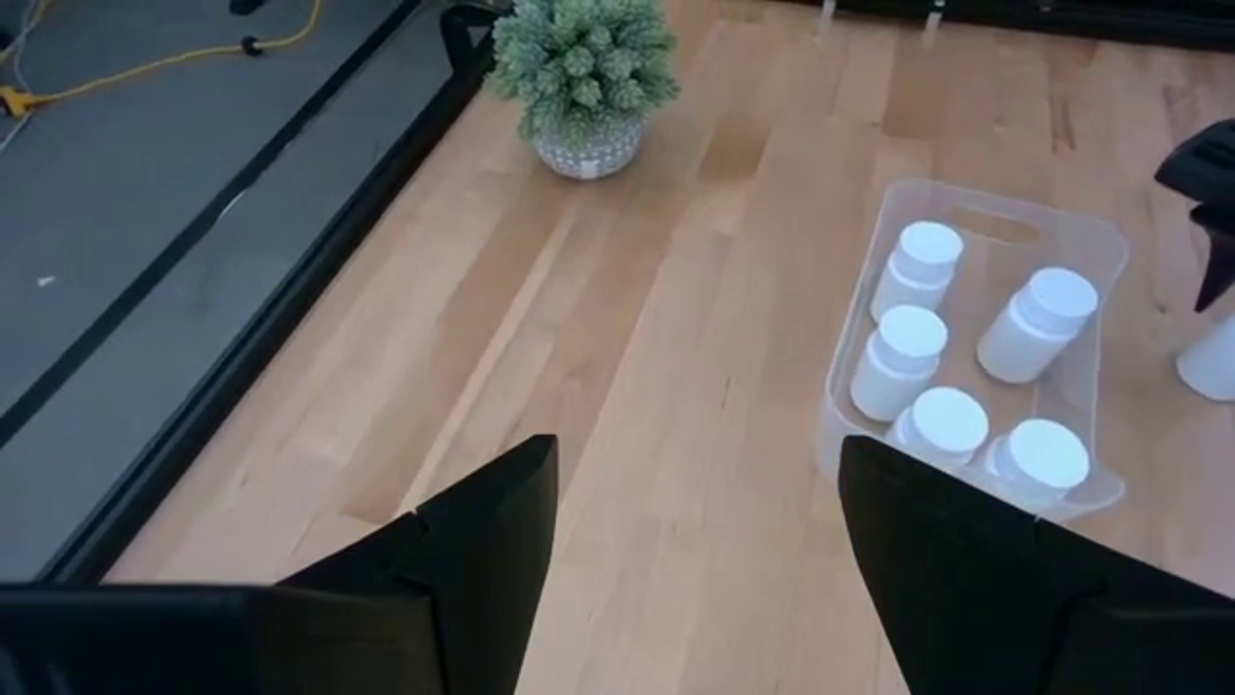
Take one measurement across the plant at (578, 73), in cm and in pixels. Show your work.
Real size ≈ 14.2 cm
Endpoints: (491, 73), (670, 73)
Size in the image = 670 - 491 = 179 px
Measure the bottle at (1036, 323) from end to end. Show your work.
Real size ≈ 8.1 cm
Endpoints: (990, 375), (1080, 276)
Size in the image = √((1080 - 990)² + (375 - 276)²) = 134 px
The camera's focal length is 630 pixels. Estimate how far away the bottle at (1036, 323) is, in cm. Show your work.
Distance from the camera = focal length · real size / size in the image = 630 · 8.1 / 134 = 38.1 cm
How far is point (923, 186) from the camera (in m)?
0.517
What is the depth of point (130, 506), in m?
0.385
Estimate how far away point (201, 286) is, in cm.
177.9
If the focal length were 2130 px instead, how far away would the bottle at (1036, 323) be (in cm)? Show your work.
Distance from the camera = focal length · real size / size in the image = 2130 · 8.1 / 134 = 128.8 cm
